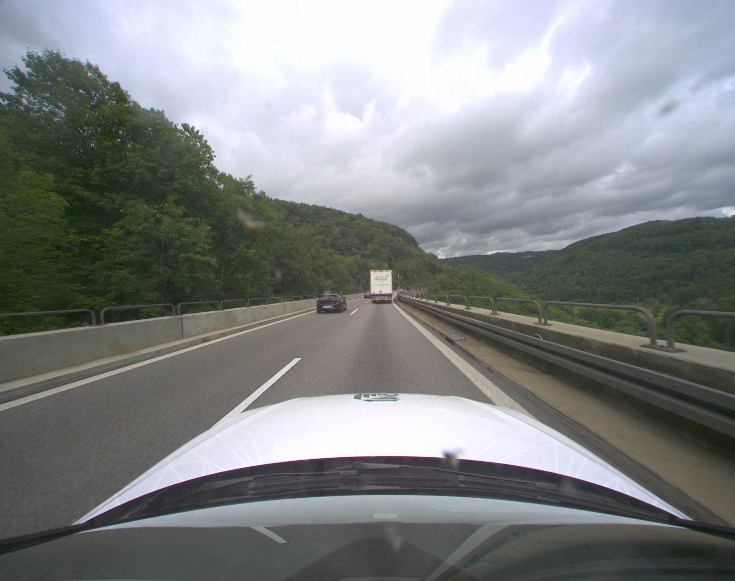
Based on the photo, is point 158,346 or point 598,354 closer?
point 598,354

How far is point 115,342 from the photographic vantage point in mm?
6430

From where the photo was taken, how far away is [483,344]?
21.8ft

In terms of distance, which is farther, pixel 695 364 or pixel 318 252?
pixel 318 252

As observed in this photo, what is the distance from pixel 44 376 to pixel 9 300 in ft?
29.7

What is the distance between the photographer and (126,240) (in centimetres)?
1921

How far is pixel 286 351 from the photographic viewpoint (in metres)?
7.10

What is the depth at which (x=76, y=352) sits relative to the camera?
18.3 feet

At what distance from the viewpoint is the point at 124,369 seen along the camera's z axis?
563 cm

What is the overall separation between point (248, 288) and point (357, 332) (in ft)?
66.3

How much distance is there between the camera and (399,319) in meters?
14.5

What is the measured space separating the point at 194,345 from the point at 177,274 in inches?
566

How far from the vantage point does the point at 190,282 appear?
19028mm

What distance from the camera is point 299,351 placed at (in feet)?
22.9

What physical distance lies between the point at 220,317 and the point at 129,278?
1122 centimetres

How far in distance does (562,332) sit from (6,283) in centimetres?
1732

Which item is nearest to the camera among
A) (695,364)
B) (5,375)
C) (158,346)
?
(695,364)

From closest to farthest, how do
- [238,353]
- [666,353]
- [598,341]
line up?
[666,353]
[598,341]
[238,353]

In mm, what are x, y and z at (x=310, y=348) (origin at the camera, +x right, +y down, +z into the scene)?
(-1636, 1562, 7288)

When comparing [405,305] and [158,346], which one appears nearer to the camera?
[158,346]

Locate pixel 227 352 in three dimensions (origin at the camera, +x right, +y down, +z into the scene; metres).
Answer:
(-3.74, 1.62, 7.08)

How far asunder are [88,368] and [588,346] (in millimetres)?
8382

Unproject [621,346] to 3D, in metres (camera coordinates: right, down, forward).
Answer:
(2.71, 0.62, 3.00)
